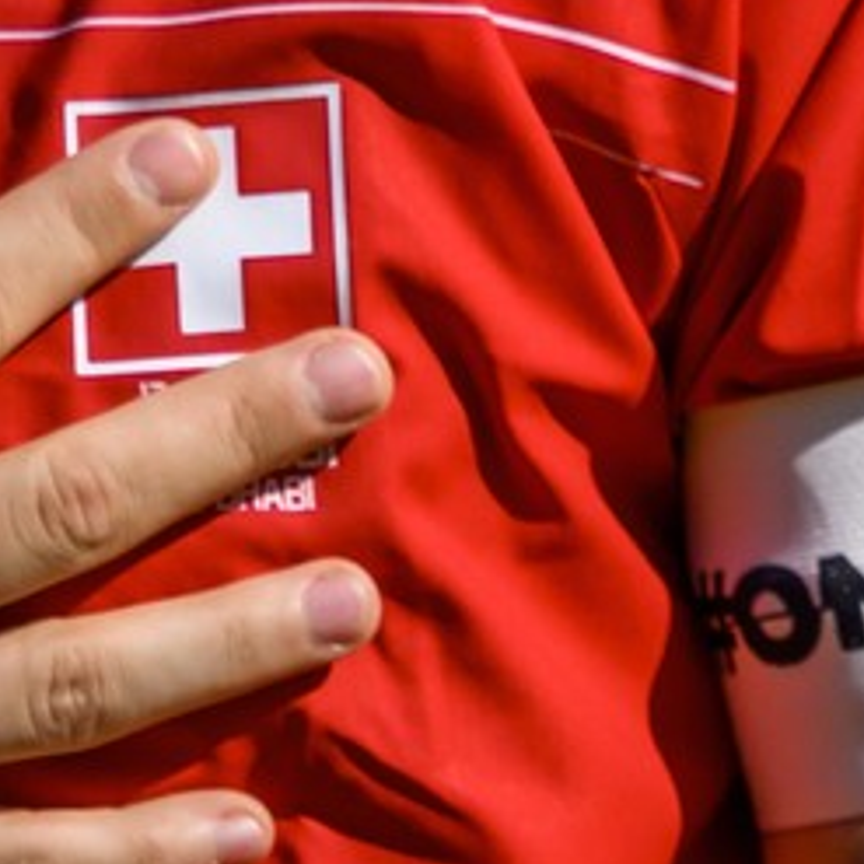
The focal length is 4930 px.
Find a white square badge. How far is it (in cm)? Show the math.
Pixel: (229, 236)
Edge pixels: (134, 372), (330, 85)
Size in pixels = sqrt((330 - 134)^2 + (372 - 85)^2) = 348 px
Actual size: about 5.5 cm
Distance = focal length * actual size / size in pixels = 4930 * 5.5 / 348 = 77.9 cm
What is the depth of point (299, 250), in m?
0.78
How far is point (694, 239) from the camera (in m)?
0.80
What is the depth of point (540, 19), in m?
0.79
